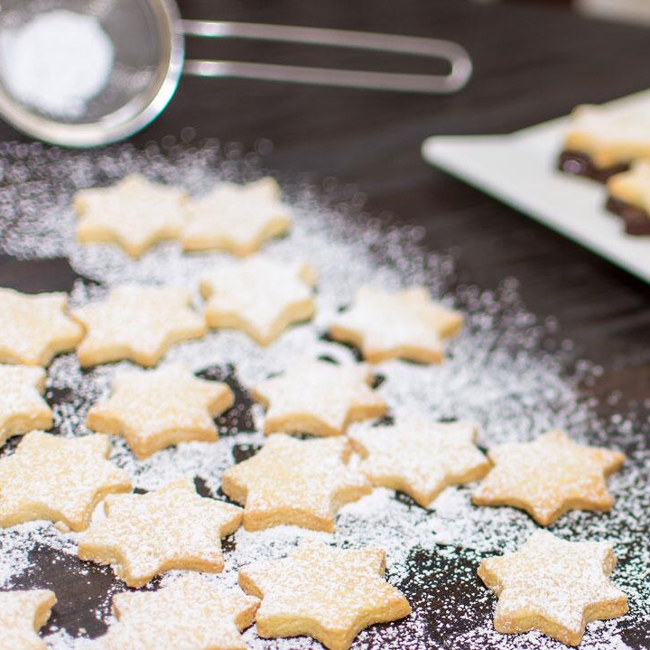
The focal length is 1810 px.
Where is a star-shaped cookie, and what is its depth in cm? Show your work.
Position in the image: (160, 532)
Endpoints: (78, 545), (242, 517)
Span in pixels = sqrt((242 - 78)^2 + (545 - 517)^2) = 166 px
Actual span: about 4.8 cm
Depth = focal length * actual span / span in pixels = 1810 * 4.8 / 166 = 52.3 cm
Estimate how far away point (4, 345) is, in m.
0.591
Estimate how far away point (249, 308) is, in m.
0.625
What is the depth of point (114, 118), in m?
0.720
